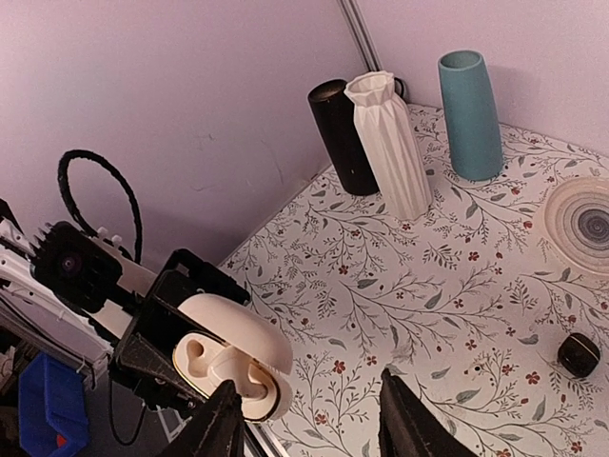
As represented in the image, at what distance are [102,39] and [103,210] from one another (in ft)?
1.055

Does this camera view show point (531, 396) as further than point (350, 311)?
No

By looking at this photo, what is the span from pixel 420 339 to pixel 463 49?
0.539 m

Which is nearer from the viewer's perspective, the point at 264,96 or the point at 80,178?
the point at 80,178

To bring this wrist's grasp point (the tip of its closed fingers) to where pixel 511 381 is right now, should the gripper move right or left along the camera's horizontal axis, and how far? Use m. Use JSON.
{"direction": "right", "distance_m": 0.241}

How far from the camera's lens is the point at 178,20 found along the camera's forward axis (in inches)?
19.10

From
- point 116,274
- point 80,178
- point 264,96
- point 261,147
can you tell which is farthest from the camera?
point 261,147

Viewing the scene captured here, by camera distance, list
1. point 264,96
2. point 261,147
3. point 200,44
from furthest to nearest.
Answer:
point 261,147
point 264,96
point 200,44

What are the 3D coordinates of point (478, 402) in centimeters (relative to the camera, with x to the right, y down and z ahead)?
(20.1, 20.5, 30.4)

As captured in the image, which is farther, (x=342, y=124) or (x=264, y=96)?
(x=264, y=96)

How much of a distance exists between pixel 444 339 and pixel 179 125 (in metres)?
0.579

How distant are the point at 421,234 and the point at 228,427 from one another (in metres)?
0.471

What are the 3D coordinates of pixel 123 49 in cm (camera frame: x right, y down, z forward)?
(-32.4, -31.4, 45.3)

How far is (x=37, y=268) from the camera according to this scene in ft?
0.411

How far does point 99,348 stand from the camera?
0.628m

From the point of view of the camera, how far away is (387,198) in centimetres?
51.3

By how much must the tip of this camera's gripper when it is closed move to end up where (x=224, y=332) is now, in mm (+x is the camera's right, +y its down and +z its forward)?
(-30, -15, 14)

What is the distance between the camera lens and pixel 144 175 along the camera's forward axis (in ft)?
1.877

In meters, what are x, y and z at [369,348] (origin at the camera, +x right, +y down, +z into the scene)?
(0.087, 0.166, 0.413)

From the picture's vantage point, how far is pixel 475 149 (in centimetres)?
46.4

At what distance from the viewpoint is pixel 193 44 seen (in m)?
0.522

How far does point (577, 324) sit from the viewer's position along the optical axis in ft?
0.968

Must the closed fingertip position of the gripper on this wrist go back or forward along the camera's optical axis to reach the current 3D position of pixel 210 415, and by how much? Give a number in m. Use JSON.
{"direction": "back", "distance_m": 0.023}

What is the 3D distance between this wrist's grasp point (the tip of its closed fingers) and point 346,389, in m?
0.340

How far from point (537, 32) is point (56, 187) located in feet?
2.902

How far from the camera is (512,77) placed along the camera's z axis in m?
0.482

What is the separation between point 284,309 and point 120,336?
0.353 m
